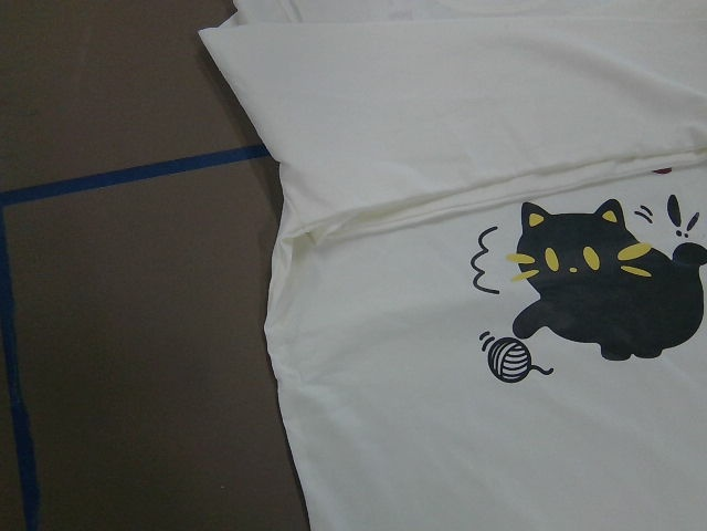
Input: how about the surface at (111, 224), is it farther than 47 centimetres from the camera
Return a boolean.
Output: false
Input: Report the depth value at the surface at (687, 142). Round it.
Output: 41 centimetres
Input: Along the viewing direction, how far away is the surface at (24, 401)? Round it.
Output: 32 centimetres
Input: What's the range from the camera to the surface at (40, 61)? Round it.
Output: 37 centimetres
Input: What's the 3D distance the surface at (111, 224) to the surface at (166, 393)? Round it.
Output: 12 centimetres
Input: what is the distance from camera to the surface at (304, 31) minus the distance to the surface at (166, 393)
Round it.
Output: 7 centimetres
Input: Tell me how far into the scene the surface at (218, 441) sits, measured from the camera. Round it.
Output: 33 centimetres
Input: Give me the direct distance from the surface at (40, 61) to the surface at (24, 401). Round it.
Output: 24 centimetres
